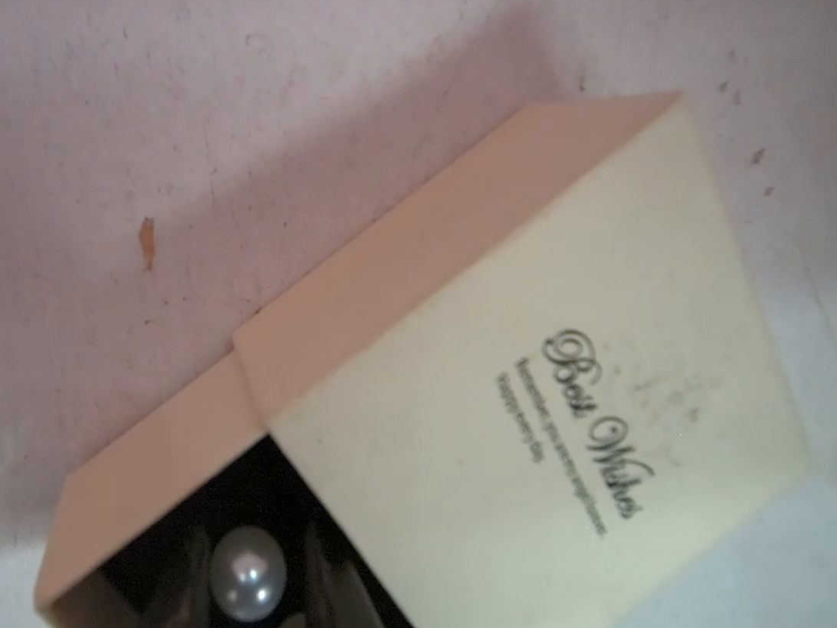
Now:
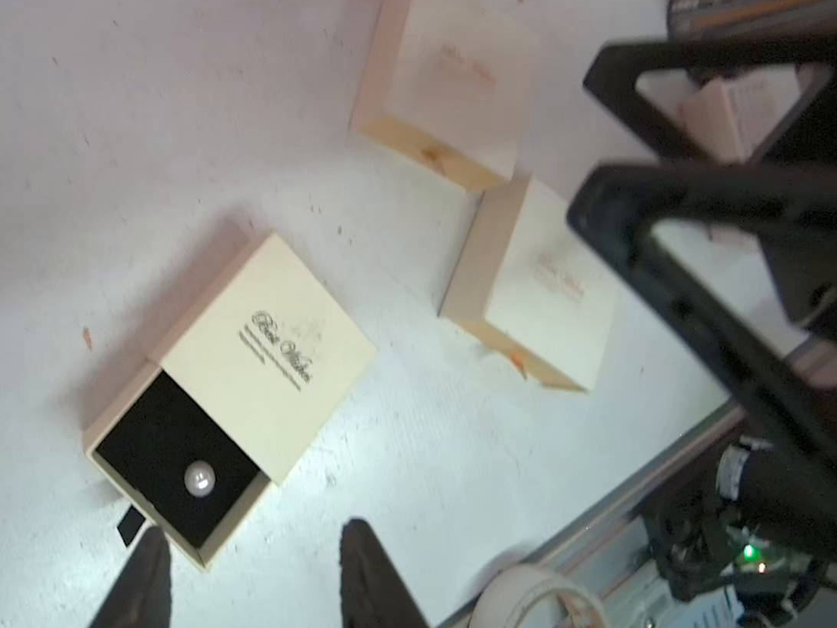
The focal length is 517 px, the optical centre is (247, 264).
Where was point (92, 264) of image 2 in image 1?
[197, 69]
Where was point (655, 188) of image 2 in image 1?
moved
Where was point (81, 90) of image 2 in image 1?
out of view
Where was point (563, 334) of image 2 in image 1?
out of view
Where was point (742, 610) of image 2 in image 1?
out of view
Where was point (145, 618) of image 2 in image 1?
on the gripper
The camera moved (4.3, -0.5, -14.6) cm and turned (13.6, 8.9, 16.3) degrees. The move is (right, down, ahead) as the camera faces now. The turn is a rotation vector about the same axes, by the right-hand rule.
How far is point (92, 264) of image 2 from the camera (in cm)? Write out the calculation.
Match in image 1: (197, 69)
Lens distortion: small, but non-square pixels can throw off triangulation
Depth by eye ~ 24.6 cm
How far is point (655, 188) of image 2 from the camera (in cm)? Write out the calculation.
Match in image 1: it moved, so can't triangulate
Depth by eye ~ 10.7 cm
